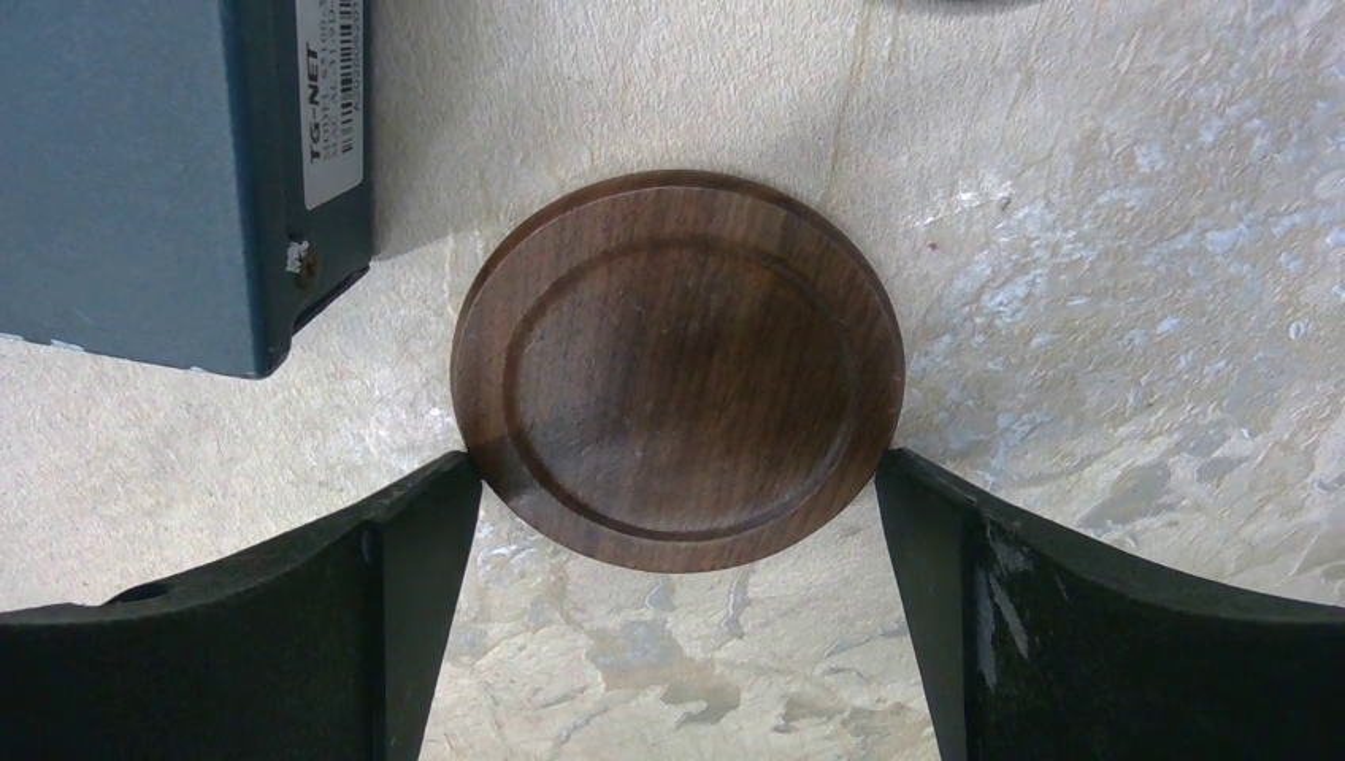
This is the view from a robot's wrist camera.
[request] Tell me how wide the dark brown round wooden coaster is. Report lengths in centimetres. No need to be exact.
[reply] 9
